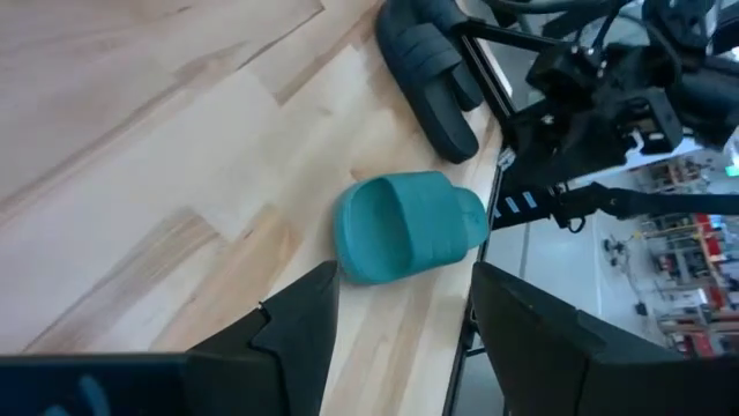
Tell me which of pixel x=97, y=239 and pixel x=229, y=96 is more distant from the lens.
Pixel x=229, y=96
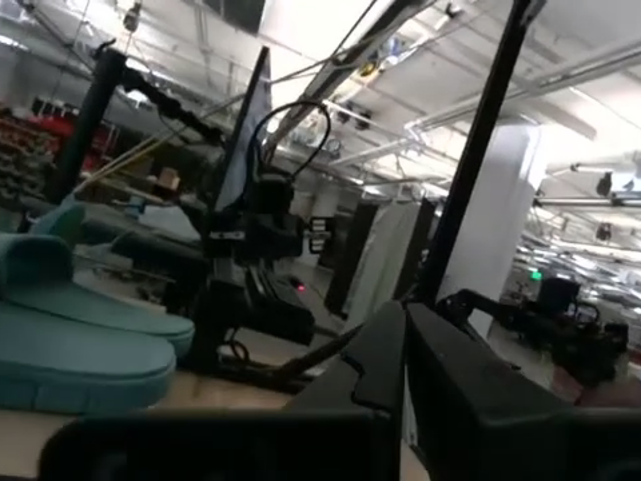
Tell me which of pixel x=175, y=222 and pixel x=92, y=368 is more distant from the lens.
Pixel x=175, y=222
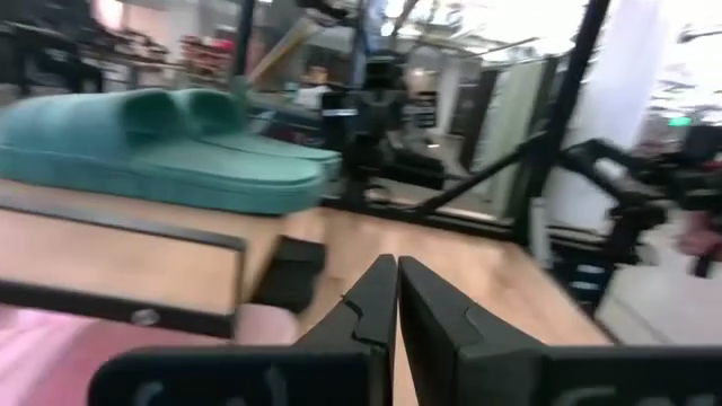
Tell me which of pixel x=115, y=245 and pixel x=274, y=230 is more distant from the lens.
Pixel x=274, y=230
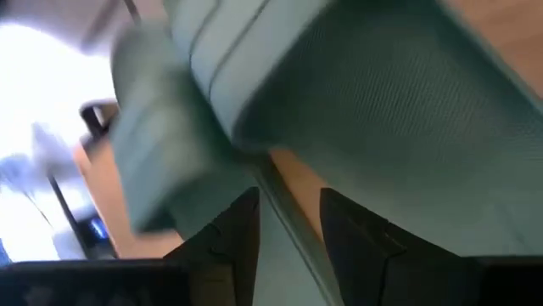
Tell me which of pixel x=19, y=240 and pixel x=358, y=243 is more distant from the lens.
Pixel x=19, y=240
